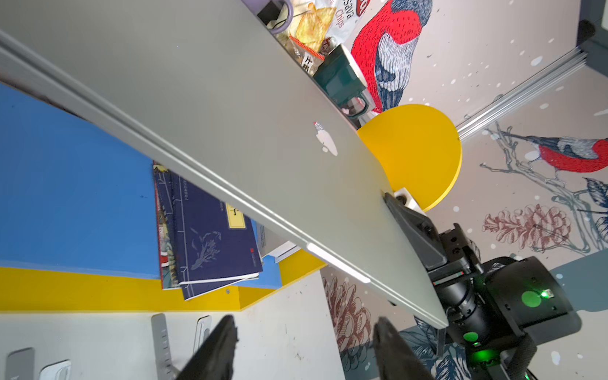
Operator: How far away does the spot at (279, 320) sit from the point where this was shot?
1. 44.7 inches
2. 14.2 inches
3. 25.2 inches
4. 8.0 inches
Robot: 3.
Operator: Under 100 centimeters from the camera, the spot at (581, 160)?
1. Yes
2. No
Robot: 1.
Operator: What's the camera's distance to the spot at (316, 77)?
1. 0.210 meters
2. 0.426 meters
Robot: 2.
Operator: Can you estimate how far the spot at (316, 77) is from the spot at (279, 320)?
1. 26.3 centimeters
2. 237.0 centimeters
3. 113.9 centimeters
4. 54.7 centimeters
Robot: 4.
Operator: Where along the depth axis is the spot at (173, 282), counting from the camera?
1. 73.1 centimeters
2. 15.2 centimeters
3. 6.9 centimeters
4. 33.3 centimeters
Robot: 4.
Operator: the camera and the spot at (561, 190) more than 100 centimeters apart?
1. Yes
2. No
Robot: 2.
